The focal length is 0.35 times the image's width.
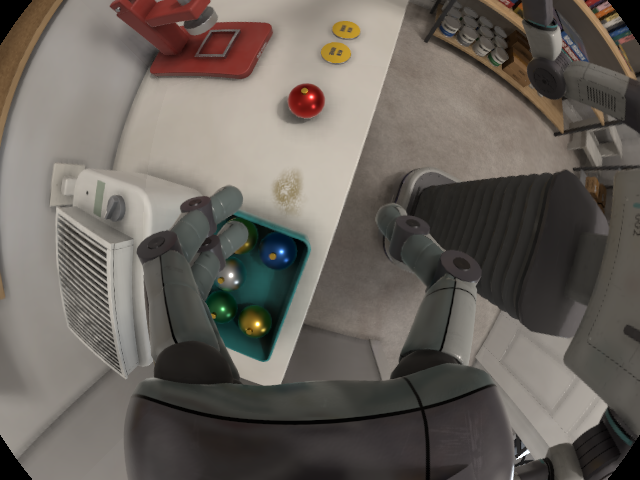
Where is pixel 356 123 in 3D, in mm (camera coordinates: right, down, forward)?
(61, -194, 339)

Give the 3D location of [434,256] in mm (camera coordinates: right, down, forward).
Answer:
(48, 7, 87)

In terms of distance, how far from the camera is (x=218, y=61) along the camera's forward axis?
300 mm

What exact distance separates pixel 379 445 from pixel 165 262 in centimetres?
7.1

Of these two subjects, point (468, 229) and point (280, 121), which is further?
point (468, 229)

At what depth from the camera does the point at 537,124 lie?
986 millimetres

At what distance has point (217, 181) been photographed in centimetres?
35.9

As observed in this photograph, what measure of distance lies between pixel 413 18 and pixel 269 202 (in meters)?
1.699

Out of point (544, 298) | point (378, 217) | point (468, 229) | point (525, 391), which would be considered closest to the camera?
point (378, 217)

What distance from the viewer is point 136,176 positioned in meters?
0.278

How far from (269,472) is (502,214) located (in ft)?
1.722

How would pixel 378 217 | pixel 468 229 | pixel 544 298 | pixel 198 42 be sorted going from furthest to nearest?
pixel 468 229 → pixel 198 42 → pixel 544 298 → pixel 378 217

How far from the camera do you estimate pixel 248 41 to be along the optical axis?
293mm

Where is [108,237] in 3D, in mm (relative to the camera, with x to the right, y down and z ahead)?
(-250, -3, 184)

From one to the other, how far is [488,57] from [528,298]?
1.570 m

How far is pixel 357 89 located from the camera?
0.328 meters

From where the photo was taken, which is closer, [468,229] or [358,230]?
[468,229]

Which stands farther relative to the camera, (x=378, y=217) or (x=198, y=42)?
(x=198, y=42)

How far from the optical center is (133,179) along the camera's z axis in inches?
9.49

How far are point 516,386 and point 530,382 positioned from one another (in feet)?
0.358

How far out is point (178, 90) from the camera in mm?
327

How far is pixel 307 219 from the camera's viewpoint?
0.367 m

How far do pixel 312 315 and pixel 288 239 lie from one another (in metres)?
1.000
